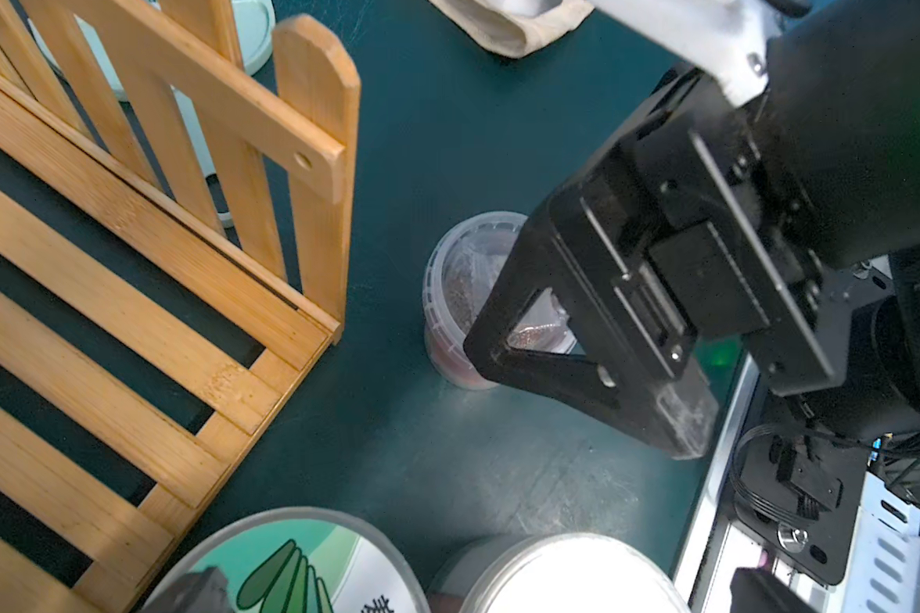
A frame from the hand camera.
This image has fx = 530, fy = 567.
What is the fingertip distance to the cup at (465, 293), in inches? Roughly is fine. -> 5 in.
